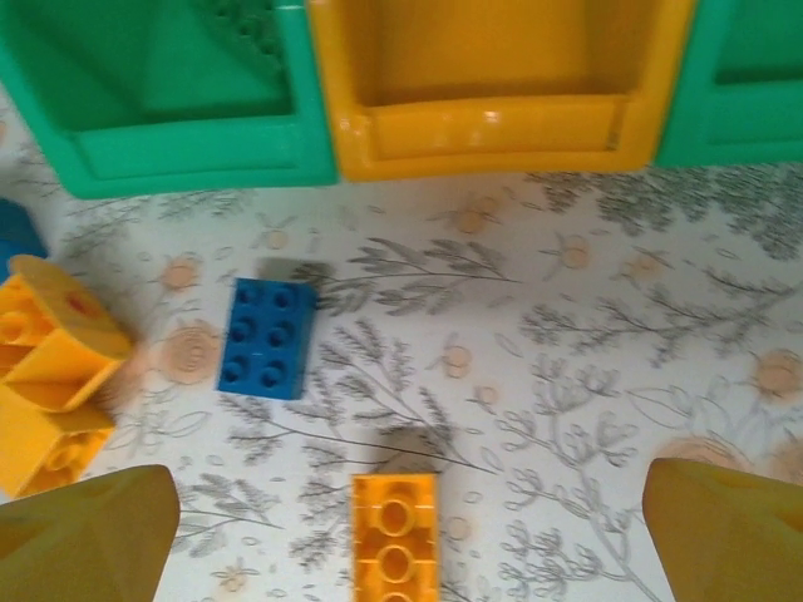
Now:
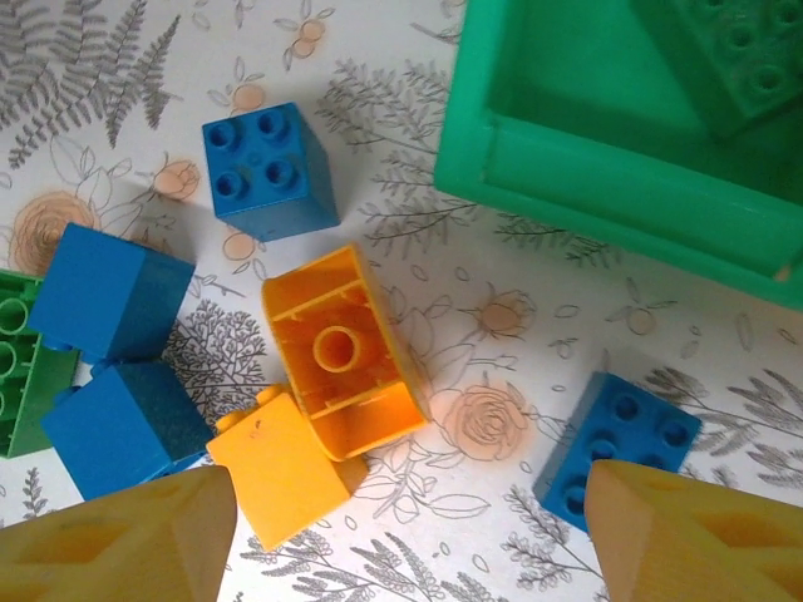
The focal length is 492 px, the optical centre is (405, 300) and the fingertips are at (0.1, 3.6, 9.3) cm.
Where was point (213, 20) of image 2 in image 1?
out of view
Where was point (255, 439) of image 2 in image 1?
out of view
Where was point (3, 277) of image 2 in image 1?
out of view
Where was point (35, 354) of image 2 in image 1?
out of view
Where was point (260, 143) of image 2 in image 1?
out of view
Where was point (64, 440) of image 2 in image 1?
out of view
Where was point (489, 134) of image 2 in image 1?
[72, 145]
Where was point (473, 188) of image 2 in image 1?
[98, 187]
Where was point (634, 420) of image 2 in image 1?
[252, 301]
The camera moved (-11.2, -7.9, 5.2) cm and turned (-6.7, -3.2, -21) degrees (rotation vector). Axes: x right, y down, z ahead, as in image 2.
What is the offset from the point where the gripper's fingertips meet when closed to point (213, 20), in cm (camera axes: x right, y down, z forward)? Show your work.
Match in image 1: out of view, so can't triangulate
Depth by eye ≈ 20.2 cm
Right of the camera ≈ -8.0 cm
Down from the camera ≈ -11.7 cm
Offset = (right, down, depth) − fingertips = (-8.0, -11.7, 20.2) − (0.1, 3.6, 9.3) = (-8.1, -15.3, 10.9) cm
Is that point where the fingertips would close? no
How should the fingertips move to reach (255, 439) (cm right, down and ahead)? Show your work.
Match in image 1: out of view, so can't triangulate
Depth by eye ≈ 15.0 cm
Right of the camera = (x − centre x) × depth / focal length = (255 − 405) × 15.0 / 492 = -4.6 cm
Down from the camera = (y − centre y) × depth / focal length = (439 − 300) × 15.0 / 492 = 4.2 cm
Offset = (right, down, depth) − fingertips = (-4.6, 4.2, 15.0) − (0.1, 3.6, 9.3) = (-4.7, 0.6, 5.7) cm
Is that point where the fingertips would close? no
